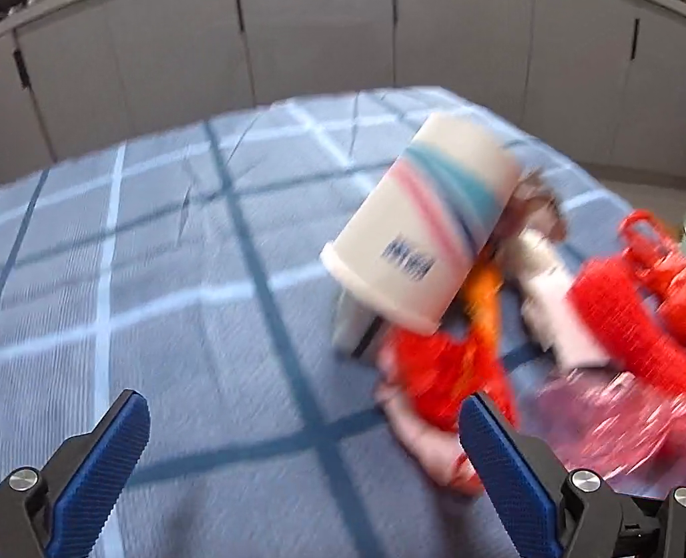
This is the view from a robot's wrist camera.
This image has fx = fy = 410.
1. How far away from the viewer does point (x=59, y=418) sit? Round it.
0.17 m
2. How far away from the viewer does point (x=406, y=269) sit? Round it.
0.16 m
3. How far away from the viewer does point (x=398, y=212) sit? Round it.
0.16 m
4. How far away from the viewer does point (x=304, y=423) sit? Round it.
0.18 m
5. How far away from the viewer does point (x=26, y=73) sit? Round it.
0.96 m
